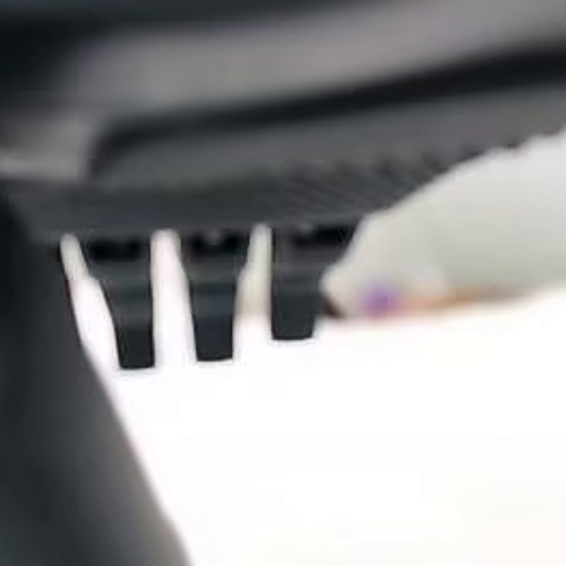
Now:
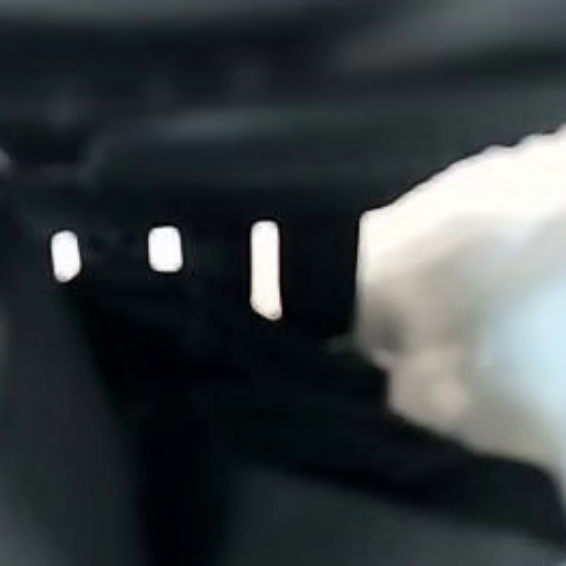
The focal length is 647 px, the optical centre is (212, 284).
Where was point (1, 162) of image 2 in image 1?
on the gripper
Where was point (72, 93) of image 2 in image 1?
moved
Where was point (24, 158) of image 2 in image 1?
on the gripper
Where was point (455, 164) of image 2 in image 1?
on the gripper
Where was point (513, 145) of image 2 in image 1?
on the gripper
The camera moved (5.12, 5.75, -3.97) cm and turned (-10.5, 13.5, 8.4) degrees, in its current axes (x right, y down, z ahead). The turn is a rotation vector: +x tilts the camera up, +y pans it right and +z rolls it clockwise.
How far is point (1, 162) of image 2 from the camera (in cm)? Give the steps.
Same point in image 1: it moves with the camera, so can't triangulate
Depth ≈ 5.9 cm
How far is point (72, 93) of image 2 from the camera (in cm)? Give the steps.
Same point in image 1: it moved, so can't triangulate
Depth ≈ 5.3 cm
